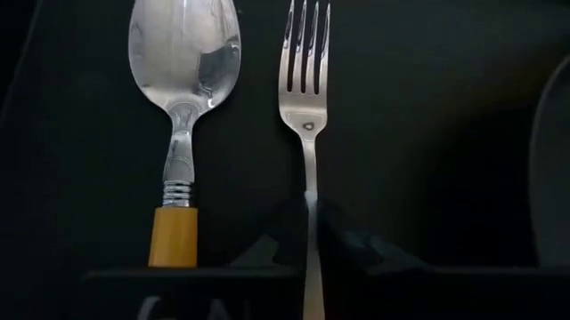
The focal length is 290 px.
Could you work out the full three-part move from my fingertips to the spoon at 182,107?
left by 2.0 in, up by 1.5 in and forward by 0.6 in
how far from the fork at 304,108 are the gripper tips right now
1.8 in
